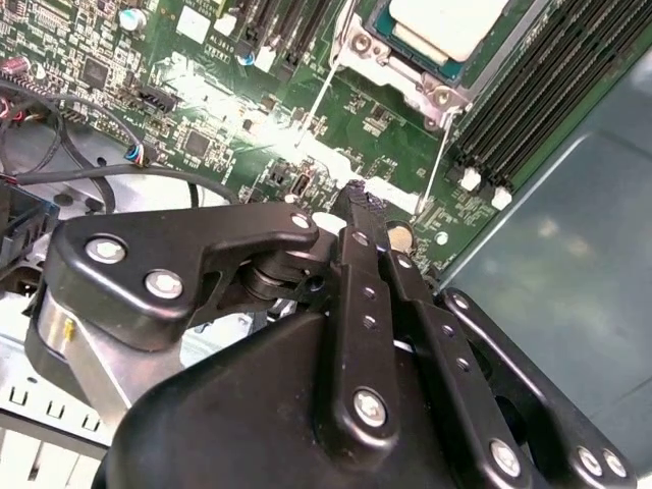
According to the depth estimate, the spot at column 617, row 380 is 0.129 meters from the camera.
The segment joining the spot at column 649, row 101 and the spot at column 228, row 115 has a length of 0.192 meters.
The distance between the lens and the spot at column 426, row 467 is 0.066 meters.
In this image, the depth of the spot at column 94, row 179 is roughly 0.215 meters.
